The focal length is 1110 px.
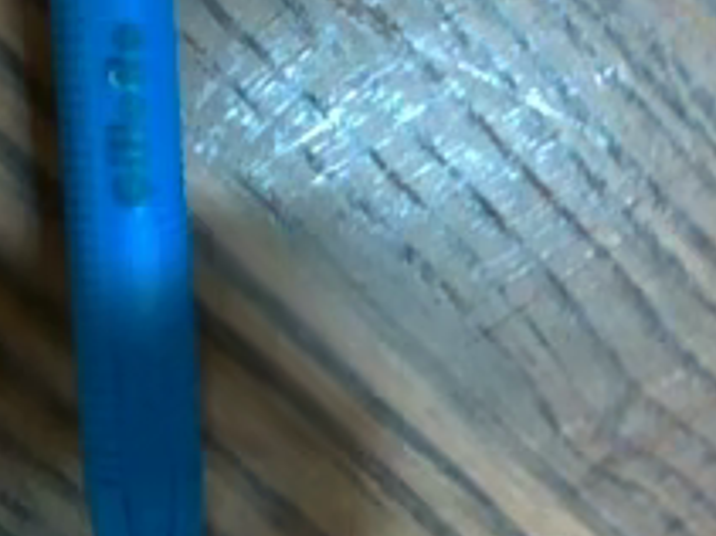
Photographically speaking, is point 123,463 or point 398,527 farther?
point 398,527

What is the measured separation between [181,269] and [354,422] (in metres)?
0.03

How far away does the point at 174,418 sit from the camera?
0.09 m

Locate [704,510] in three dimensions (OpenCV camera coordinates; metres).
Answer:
(0.037, 0.026, 0.132)

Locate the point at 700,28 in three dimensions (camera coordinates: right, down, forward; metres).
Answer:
(0.033, -0.024, 0.117)

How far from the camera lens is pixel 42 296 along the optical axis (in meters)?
0.10

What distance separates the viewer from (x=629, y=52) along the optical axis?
0.379 ft

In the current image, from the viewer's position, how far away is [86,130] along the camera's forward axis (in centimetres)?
8.8

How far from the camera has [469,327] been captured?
11.8 cm

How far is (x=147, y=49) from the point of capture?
3.47 inches

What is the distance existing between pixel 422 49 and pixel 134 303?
3.9 centimetres

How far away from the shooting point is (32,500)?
0.11m

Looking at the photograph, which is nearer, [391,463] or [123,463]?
[123,463]

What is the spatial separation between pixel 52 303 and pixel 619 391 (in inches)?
2.39

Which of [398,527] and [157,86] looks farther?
[398,527]

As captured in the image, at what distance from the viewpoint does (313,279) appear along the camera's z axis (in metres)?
0.11

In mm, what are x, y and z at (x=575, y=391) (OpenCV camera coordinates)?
(22, 13, 124)

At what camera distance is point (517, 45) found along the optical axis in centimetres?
11.2

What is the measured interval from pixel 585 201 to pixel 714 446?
0.105 ft
